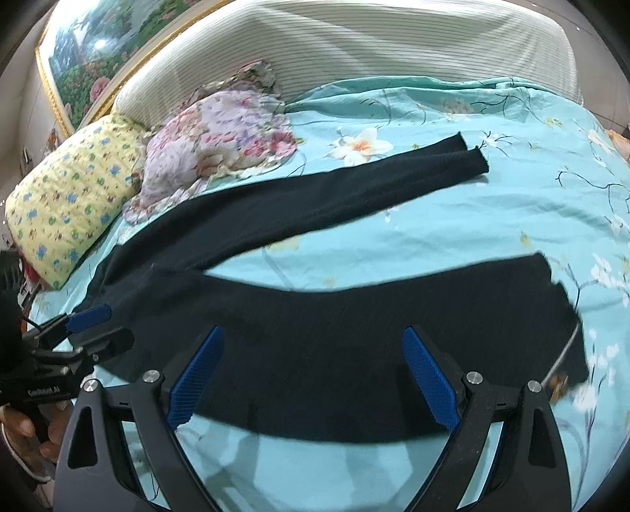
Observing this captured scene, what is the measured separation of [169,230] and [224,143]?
8.17 inches

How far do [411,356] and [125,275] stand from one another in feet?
1.410

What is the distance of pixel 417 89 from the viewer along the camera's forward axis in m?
0.351

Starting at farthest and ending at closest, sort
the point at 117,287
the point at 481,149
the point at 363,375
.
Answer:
the point at 117,287 > the point at 481,149 > the point at 363,375

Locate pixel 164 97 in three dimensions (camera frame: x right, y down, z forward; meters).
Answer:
(-0.398, -0.434, 0.449)

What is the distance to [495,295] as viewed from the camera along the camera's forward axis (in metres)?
0.123

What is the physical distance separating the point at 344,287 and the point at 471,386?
13.9 centimetres

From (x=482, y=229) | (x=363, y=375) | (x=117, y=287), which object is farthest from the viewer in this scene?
(x=117, y=287)

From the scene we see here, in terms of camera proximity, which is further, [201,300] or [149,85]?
[149,85]

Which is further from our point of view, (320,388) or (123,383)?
(123,383)

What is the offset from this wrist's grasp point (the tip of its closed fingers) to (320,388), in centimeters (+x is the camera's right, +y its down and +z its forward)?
(0.4, 4.8, 1.5)

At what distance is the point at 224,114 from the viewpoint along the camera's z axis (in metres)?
0.415

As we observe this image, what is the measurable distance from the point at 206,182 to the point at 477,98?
0.572 meters

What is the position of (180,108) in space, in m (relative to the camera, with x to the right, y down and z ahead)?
(-0.335, -0.382, 0.454)

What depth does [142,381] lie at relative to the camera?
6.2cm

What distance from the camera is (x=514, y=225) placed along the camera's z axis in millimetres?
162

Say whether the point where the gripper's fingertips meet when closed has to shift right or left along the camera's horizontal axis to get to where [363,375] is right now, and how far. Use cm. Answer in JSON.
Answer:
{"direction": "right", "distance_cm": 3.0}

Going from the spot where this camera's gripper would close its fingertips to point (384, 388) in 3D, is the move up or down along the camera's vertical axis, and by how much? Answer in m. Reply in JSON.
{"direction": "down", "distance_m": 0.041}

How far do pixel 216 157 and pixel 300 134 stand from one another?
0.570 ft

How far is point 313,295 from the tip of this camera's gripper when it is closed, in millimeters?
68

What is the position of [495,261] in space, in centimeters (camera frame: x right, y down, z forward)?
(12.7, 0.1, 13.5)

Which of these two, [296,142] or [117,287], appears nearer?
[117,287]

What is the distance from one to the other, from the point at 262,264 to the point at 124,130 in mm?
696

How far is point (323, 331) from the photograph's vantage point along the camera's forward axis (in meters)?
0.171

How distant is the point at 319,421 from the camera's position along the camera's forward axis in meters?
0.130

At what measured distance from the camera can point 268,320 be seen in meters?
0.193

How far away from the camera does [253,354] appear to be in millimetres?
177
